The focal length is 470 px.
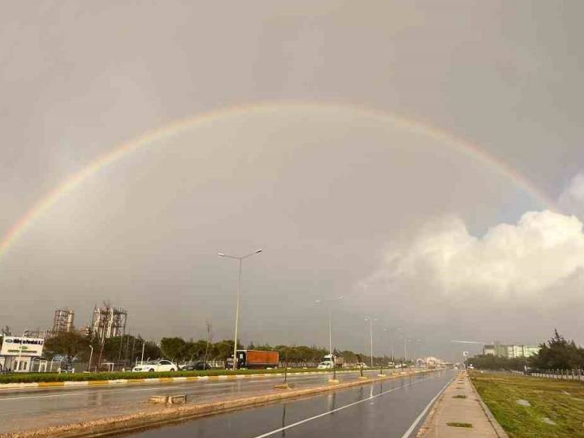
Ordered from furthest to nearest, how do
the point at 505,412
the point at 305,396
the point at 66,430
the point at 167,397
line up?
the point at 305,396 > the point at 505,412 > the point at 167,397 > the point at 66,430

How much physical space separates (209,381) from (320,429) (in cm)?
3409

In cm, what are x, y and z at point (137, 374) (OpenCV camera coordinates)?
(-1532, 1570, 4694)

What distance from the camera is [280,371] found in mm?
73510

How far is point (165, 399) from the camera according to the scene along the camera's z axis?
1934 centimetres

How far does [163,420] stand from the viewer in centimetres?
1653

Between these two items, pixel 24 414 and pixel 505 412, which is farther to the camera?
pixel 505 412

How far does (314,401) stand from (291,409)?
17.6 feet

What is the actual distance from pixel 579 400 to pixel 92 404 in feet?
119

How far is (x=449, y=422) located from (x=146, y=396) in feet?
53.4

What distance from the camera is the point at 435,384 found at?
54.4 m

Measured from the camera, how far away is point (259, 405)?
23.1 metres

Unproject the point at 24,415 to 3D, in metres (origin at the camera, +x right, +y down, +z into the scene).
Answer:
(-8.90, 6.62, 15.82)

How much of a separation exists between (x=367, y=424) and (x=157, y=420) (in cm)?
762

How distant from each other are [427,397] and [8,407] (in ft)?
85.3

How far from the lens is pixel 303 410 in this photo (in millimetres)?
21442

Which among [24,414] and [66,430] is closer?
[66,430]

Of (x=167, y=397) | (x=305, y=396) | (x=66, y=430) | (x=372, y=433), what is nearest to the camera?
(x=66, y=430)

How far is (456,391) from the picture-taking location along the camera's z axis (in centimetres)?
3780

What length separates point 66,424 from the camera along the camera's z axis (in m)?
13.3

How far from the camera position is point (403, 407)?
81.1ft

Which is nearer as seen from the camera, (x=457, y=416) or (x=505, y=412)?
(x=457, y=416)

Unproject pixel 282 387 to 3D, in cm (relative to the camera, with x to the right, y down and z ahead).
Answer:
(-63, 1203, 3262)
